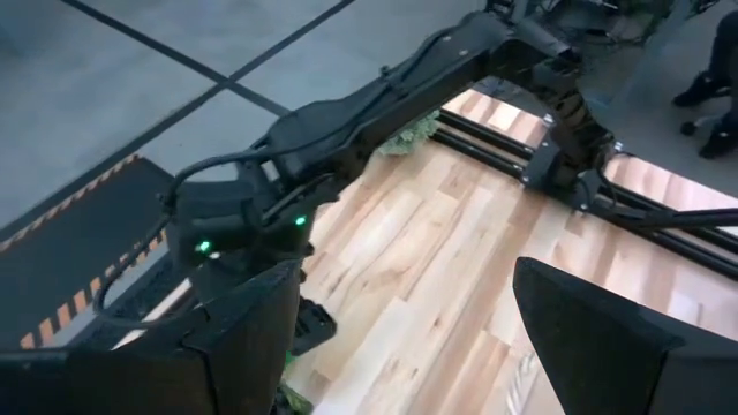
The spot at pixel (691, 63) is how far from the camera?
240 centimeters.
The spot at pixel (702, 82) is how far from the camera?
205 centimeters.
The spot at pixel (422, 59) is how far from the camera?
32 centimeters.
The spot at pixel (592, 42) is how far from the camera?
225 centimeters.
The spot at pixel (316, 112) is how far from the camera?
32 centimeters.
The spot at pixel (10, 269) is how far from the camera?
149 centimeters.
